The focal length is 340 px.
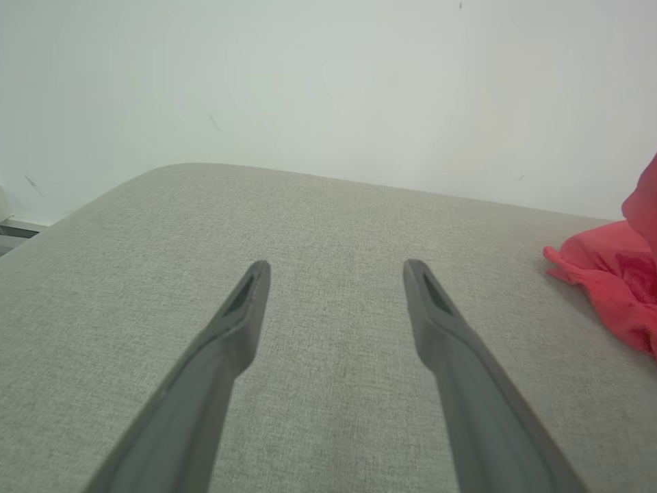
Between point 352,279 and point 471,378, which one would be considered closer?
point 471,378

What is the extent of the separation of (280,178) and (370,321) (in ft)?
0.973

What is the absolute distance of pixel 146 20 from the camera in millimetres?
576

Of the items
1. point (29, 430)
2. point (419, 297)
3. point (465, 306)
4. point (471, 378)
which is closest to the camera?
point (471, 378)

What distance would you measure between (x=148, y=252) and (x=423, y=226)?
0.915ft

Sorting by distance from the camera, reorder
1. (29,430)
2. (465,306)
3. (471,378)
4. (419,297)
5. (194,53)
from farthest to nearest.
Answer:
(194,53) → (465,306) → (29,430) → (419,297) → (471,378)

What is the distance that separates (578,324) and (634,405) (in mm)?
68

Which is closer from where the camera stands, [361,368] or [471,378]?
[471,378]

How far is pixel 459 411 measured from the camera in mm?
67

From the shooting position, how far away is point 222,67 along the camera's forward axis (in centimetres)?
60.3

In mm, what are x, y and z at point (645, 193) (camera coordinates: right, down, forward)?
(219, -37, 218)

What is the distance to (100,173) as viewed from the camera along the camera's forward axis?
0.727 metres

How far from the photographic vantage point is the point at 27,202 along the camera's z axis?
78.3 centimetres

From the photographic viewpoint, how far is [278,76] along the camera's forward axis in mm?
600

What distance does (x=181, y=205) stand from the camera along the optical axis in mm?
380

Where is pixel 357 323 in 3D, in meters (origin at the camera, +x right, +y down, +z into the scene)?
(0.021, 0.057, 0.242)

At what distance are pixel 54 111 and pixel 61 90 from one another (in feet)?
0.170

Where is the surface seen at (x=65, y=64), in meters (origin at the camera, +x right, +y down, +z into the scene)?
(-0.501, -0.348, 0.622)

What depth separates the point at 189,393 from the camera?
0.213ft

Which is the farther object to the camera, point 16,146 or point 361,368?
point 16,146

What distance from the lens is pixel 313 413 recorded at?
0.189 metres

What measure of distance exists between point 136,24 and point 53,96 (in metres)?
0.243

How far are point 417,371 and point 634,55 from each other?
26.07 inches
